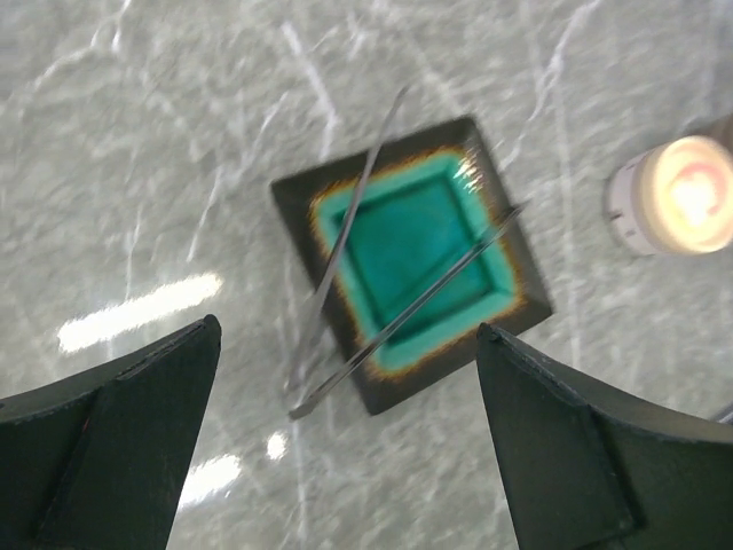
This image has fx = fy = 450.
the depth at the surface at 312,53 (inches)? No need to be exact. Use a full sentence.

Relative to the camera, the surface at 312,53 sits at a depth of 16 in.

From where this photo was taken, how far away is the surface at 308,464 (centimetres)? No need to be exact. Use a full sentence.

The range from the camera to the surface at 308,464 is 37 cm.

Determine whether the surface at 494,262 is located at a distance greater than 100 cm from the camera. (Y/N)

N

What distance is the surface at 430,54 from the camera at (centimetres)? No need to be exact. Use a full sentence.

The range from the camera to the surface at 430,54 is 44 cm.

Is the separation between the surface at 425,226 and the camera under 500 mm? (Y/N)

Y

